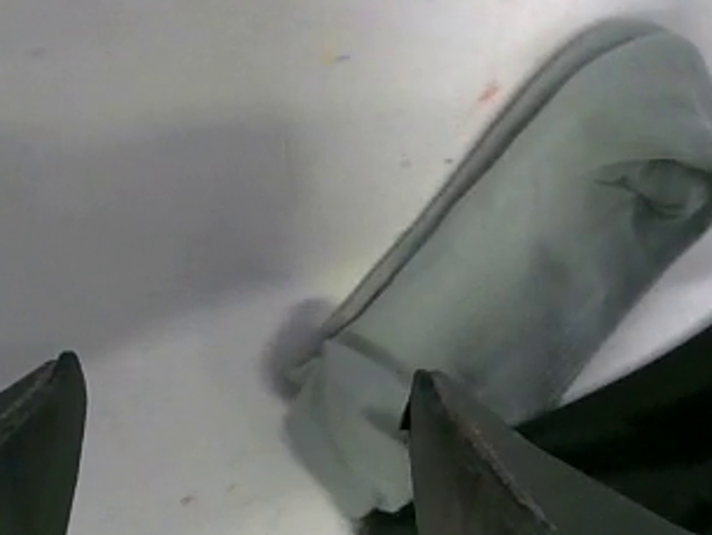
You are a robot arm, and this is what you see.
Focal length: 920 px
**Question:** am i right that pixel <360, 403> is further from camera than pixel <608, 297>
Reply YES or NO.
**Answer:** NO

**Question:** Work out how far pixel <295, 517> is from the camera's viewpoint. In centimetres, please.
**Answer:** Approximately 23.1 cm

**Question:** How far from the camera would you say pixel <89, 440> is? In centimetres, please.
**Answer:** Approximately 18.7 cm

**Question:** How much distance separates the camera from pixel <57, 463>? In centimetres, please.
**Answer:** Approximately 13.0 cm

**Question:** depth check: pixel <414, 314> vs pixel <94, 22>, which is farther
**Answer:** Pixel <414, 314>

**Question:** Between pixel <608, 297> and pixel <414, 314>, what's the distance? In centimetres, please.
**Answer:** Approximately 6.2 cm

